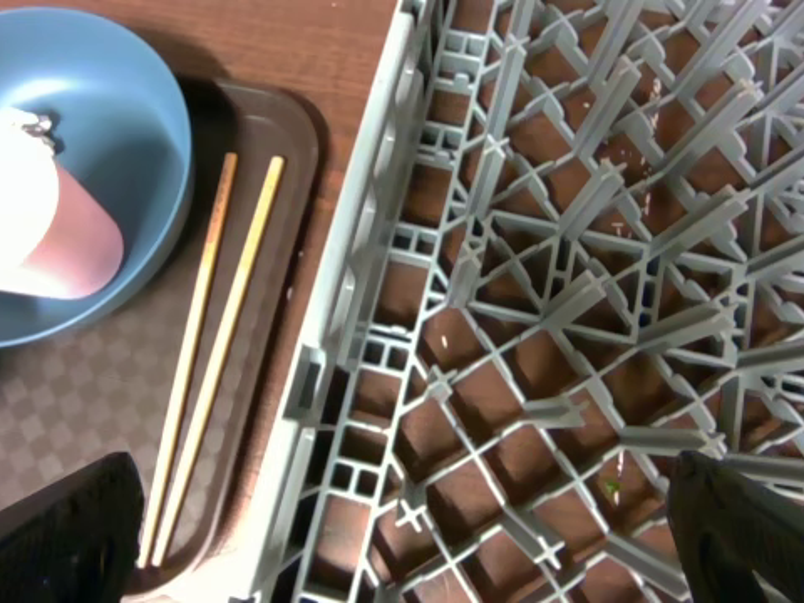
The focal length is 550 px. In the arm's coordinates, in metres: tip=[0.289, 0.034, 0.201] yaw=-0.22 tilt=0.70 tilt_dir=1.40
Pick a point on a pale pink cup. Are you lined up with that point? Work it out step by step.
Pale pink cup: pixel (2, 226)
Spot straight below the gripper: (409, 464)
Gap right in the image: about -0.180 m
Gap up in the image: about 0.102 m
Image right, in the arm's axes = (cos(yaw), sin(yaw)) = (cos(-0.22), sin(-0.22)) = (0.976, -0.218)
Image up, in the arm's axes = (-sin(yaw), cos(yaw)) = (0.218, 0.976)
Move = gap right * image right + gap up * image up = -0.180 * (0.976, -0.218) + 0.102 * (0.218, 0.976) = (-0.153, 0.139) m
New position = tip + move = (0.289, 0.034) + (-0.153, 0.139) = (0.136, 0.173) m
Length of the move = sqrt((-0.153)^2 + 0.139^2) = 0.207 m
Lined up (within 0.02 m)? 0.207 >= 0.02, so no
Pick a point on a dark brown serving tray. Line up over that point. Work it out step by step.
Dark brown serving tray: pixel (72, 401)
Spot straight below the gripper: (409, 464)
Gap right in the image: about -0.193 m
Gap up in the image: about 0.033 m
Image right, in the arm's axes = (cos(yaw), sin(yaw)) = (cos(-0.22), sin(-0.22)) = (0.976, -0.218)
Image up, in the arm's axes = (-sin(yaw), cos(yaw)) = (0.218, 0.976)
Move = gap right * image right + gap up * image up = -0.193 * (0.976, -0.218) + 0.033 * (0.218, 0.976) = (-0.181, 0.074) m
New position = tip + move = (0.289, 0.034) + (-0.181, 0.074) = (0.108, 0.108) m
Length of the move = sqrt((-0.181)^2 + 0.074^2) = 0.196 m
Lined up before moving (within 0.02 m)? 0.196 >= 0.02, so no
